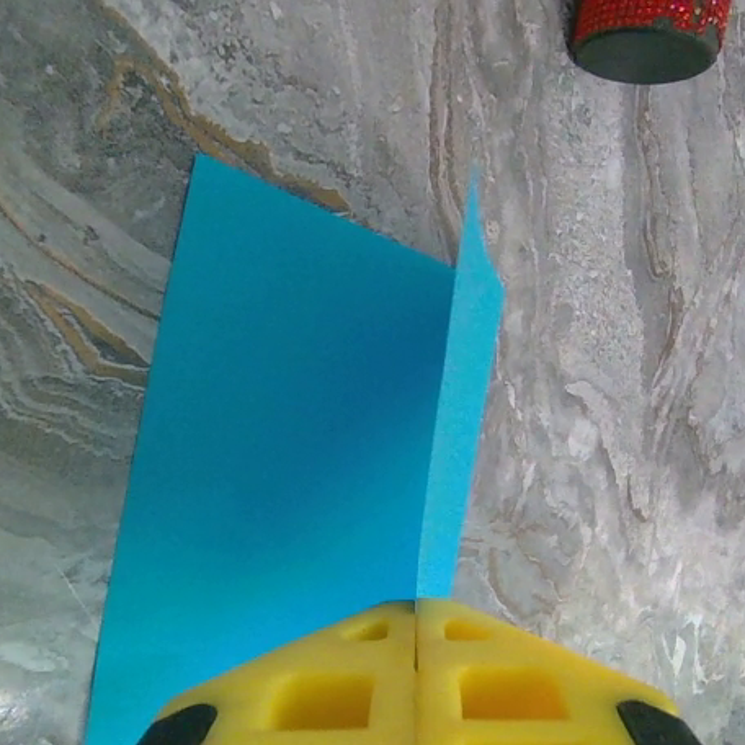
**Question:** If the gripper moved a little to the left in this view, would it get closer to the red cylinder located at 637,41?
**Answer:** no

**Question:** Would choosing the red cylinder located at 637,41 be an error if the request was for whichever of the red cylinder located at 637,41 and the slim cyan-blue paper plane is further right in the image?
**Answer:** no

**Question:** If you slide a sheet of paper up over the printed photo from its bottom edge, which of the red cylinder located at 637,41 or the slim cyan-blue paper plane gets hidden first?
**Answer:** the slim cyan-blue paper plane

